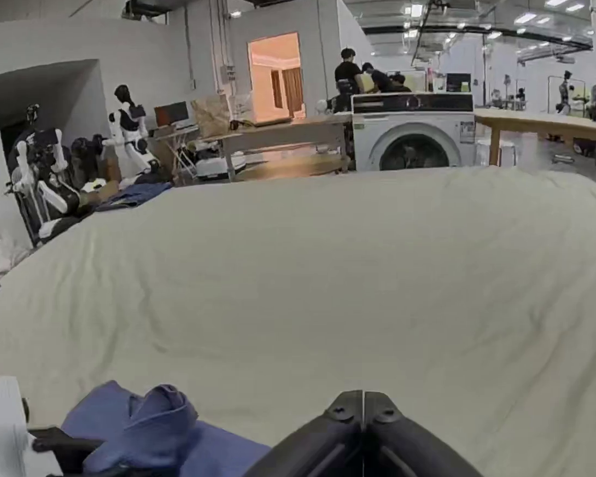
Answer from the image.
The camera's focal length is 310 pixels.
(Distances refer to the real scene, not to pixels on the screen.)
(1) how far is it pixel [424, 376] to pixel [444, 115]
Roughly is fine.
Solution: Approx. 4 feet
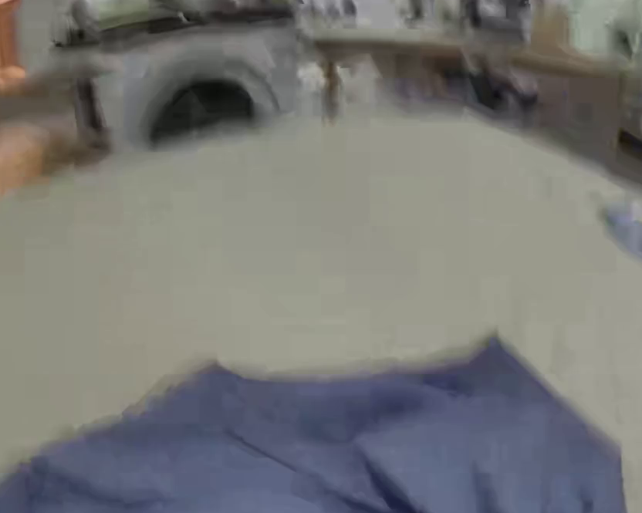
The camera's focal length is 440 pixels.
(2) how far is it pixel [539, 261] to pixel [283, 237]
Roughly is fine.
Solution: Approx. 1 foot
